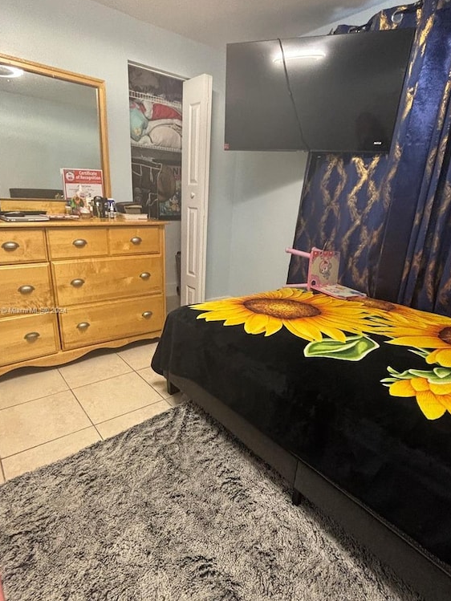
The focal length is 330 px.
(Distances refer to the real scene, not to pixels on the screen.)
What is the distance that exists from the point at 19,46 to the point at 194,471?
2665 millimetres

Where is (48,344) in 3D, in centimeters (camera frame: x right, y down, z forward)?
(-111, 28, 204)

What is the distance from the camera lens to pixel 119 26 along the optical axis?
2.39 m

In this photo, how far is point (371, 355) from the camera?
3.96 feet

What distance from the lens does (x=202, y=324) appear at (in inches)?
59.8

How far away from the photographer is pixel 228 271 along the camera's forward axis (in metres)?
3.59

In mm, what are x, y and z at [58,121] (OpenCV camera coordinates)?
(-1130, -1207, 2253)

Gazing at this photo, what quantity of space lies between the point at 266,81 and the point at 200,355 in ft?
6.35

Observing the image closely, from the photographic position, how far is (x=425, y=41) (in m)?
1.83

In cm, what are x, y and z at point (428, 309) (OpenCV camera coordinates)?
(121, 6, 199)

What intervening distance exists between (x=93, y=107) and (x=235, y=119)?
1020 mm

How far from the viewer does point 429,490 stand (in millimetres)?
801

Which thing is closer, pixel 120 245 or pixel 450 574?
pixel 450 574

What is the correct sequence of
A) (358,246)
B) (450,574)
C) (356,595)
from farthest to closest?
(358,246) > (356,595) > (450,574)

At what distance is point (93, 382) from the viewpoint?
2009 millimetres

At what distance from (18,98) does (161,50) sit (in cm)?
117

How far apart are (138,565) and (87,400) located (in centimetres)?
100

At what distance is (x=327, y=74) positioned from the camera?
6.92ft

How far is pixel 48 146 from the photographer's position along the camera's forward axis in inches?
87.7

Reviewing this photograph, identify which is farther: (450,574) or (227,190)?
(227,190)

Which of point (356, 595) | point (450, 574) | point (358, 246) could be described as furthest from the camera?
point (358, 246)

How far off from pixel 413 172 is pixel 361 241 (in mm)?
496

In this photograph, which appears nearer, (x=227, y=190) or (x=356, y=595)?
(x=356, y=595)
